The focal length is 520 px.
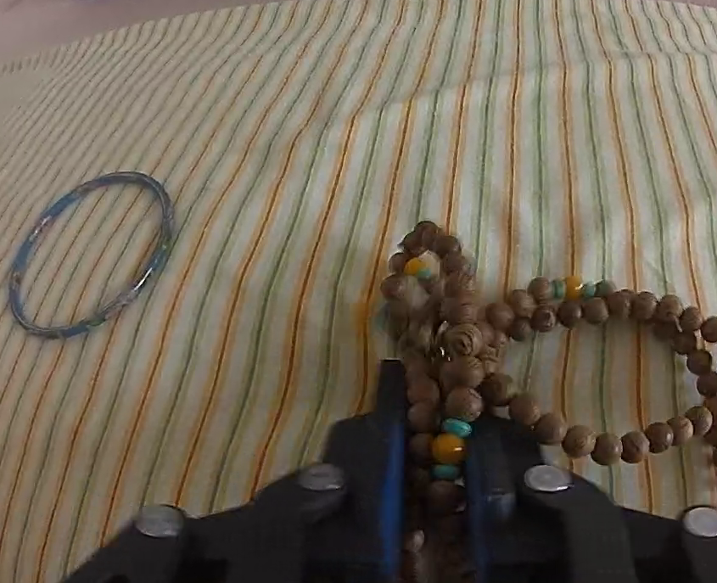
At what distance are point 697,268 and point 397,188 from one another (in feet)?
0.307

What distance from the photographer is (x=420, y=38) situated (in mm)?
203

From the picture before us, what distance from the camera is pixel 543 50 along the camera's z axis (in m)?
0.188

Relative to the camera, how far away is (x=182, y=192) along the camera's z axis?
0.172 m

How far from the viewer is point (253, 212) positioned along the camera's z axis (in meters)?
0.161

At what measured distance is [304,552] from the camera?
0.217ft

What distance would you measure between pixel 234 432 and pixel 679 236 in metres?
0.134

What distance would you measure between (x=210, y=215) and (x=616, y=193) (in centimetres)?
12.8

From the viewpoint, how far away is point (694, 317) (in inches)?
4.35

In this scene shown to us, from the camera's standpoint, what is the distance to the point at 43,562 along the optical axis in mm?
110

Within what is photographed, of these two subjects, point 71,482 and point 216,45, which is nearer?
point 71,482

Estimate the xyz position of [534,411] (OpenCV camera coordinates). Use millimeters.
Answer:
(33, 24, 95)

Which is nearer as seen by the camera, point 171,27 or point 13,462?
point 13,462

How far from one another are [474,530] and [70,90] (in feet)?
0.898

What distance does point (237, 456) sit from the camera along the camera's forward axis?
12.1 centimetres

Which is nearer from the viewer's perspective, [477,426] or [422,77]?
[477,426]

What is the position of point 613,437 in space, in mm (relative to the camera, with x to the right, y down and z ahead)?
(55, 34, 102)

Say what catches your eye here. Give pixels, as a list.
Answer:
- brown wooden bead string (588, 322)
